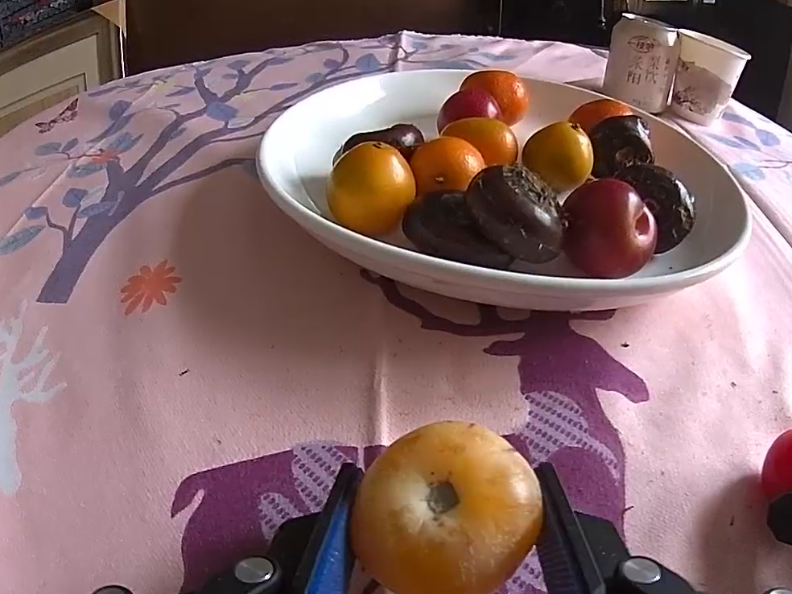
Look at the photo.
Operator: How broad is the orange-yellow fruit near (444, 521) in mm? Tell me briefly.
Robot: About 38 mm.
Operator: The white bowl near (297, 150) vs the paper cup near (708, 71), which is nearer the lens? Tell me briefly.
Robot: The white bowl is the nearer one.
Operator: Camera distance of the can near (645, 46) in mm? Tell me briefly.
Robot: About 346 mm.
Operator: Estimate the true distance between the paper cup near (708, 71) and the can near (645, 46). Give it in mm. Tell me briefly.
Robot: 64 mm
